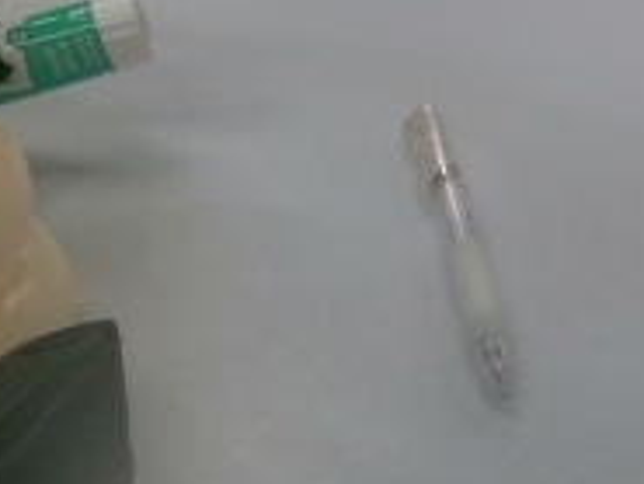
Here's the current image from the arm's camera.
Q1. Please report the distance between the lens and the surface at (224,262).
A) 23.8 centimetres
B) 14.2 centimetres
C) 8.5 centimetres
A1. A

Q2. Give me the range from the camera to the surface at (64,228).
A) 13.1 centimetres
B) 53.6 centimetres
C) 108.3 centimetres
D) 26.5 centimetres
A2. D

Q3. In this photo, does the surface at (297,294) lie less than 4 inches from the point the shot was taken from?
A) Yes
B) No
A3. B

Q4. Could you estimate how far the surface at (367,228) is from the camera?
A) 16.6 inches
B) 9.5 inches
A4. B

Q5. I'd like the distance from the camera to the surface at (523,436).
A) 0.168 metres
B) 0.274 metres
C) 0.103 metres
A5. A

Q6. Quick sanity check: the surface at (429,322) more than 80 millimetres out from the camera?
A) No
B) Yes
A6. B

